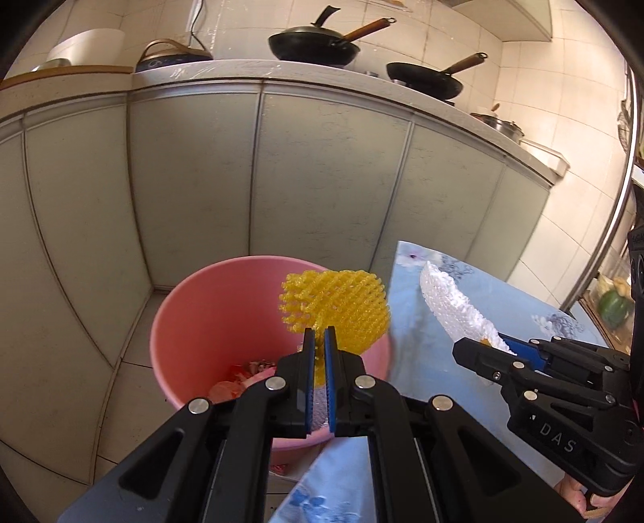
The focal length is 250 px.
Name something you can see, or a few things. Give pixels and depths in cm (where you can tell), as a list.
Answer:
- pink bucket [209,322]: 27.4 cm
- yellow foam net [336,310]
- grey cabinet fronts [322,181]: 63.1 cm

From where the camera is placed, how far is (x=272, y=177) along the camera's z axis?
0.608m

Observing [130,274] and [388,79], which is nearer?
[130,274]

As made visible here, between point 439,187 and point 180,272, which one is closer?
point 439,187

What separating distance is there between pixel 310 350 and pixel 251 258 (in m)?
0.214

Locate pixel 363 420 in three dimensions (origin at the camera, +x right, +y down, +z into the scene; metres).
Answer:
(0.013, 0.045, 0.065)

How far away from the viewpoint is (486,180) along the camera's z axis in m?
0.656

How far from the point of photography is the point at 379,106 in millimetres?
513

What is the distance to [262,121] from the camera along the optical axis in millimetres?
513

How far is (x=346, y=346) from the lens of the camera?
0.452 ft

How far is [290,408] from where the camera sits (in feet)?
0.228

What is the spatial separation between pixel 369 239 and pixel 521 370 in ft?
2.274

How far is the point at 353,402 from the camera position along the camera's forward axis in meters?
0.072

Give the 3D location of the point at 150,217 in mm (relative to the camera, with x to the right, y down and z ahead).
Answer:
(-517, -168, 613)

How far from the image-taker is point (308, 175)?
24.27 inches

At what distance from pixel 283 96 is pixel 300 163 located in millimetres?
184

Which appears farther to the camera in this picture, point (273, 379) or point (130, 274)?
point (130, 274)

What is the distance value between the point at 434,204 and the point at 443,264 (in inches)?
16.78
